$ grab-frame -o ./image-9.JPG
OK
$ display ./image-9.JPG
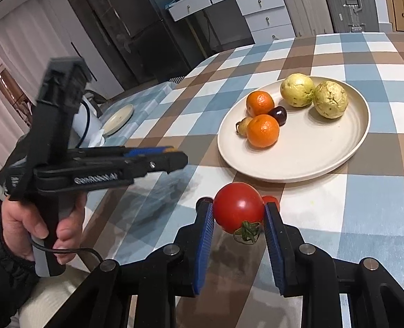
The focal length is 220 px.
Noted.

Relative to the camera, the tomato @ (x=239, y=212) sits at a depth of 10.8 centimetres.
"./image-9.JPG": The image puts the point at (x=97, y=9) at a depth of 182.6 centimetres.
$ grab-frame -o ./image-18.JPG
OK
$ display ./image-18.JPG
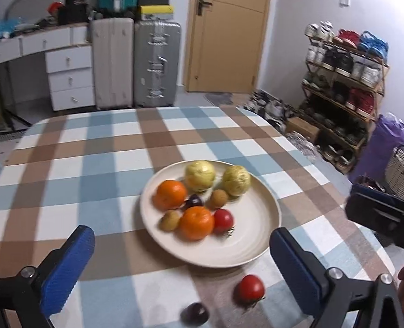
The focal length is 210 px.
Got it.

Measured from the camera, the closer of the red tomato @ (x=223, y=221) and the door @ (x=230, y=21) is the red tomato.
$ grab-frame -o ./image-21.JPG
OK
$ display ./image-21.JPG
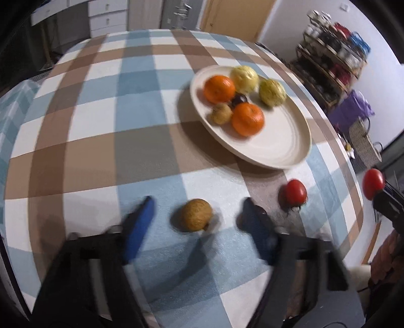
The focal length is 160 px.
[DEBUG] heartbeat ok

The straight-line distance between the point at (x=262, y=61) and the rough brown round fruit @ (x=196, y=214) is 45.4 centimetres.
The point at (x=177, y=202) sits 14.0 centimetres from the camera.
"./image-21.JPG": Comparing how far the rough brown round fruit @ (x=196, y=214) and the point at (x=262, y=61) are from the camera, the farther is the point at (x=262, y=61).
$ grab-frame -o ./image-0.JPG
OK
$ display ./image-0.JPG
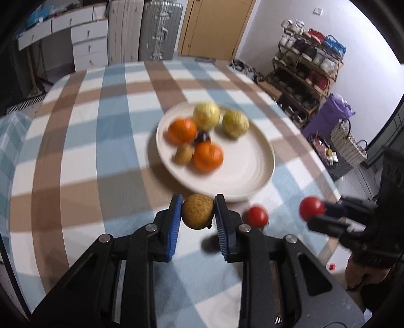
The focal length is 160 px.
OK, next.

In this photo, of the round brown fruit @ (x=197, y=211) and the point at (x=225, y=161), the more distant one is the point at (x=225, y=161).
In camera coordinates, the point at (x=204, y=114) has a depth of 24.2 centimetres.
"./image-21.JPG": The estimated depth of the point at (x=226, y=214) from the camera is 14.4 centimetres.
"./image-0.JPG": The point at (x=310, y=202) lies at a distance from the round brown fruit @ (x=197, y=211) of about 11.6 centimetres.
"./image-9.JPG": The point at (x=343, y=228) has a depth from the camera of 15.2 centimetres.
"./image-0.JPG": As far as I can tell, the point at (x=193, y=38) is 164.6 centimetres from the camera.
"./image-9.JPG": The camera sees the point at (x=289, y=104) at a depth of 27.6 centimetres.
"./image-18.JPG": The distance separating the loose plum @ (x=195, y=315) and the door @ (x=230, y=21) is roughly 244.8 centimetres.
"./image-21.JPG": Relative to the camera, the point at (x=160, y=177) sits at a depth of 14.8 centimetres.
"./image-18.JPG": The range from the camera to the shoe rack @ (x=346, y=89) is 126.6 centimetres.
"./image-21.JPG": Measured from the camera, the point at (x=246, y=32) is 168.2 centimetres away.
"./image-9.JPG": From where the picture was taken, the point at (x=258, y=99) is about 27.6 centimetres away.
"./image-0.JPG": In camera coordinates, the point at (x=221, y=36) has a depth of 174.5 centimetres.
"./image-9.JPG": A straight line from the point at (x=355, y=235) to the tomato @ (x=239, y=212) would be 12.2 centimetres long.
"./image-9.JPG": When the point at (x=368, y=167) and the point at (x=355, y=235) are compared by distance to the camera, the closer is the point at (x=355, y=235).
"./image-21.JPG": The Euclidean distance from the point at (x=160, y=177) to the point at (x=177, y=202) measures 2.9 centimetres.
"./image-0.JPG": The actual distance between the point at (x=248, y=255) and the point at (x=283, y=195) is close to 21.8 centimetres.
